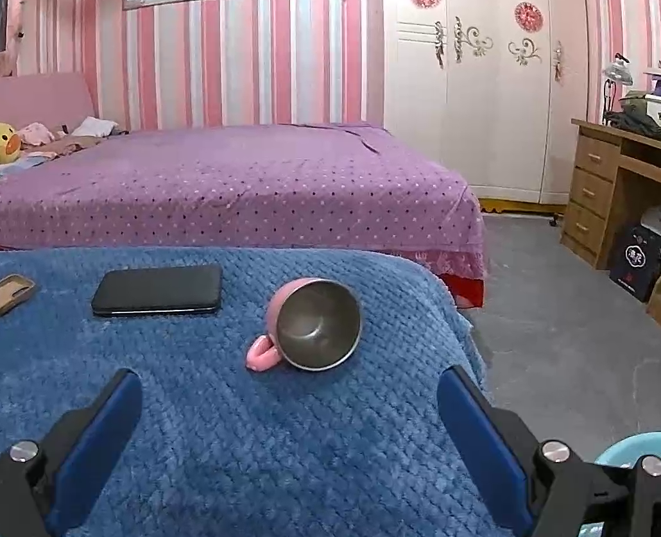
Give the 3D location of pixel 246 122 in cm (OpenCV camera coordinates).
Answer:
(-61.6, -109.6, 277.2)

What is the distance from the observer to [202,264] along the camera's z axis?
48.6cm

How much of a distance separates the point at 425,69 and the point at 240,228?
175.5 cm

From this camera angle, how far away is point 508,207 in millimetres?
2523

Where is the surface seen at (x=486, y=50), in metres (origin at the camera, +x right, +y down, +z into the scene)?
(1.022, -1.355, 2.093)

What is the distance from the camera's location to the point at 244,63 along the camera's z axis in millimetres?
2582

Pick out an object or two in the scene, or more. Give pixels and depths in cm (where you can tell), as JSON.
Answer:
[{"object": "white wardrobe", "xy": [472, 61], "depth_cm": 212.1}, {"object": "wooden desk", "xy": [638, 195]}]

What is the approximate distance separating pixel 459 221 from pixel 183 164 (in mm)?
891

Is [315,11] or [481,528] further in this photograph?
[315,11]

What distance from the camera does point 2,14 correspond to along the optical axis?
4.083 feet

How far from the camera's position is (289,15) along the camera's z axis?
2446mm

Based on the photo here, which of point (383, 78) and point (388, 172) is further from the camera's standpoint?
point (383, 78)

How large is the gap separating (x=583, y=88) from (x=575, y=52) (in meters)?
0.269

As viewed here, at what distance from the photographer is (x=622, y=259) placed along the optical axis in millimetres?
1593

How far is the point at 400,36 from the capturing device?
204.8 cm

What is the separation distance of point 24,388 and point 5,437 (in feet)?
0.211

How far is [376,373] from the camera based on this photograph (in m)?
0.327

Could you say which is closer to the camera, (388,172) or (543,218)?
(388,172)
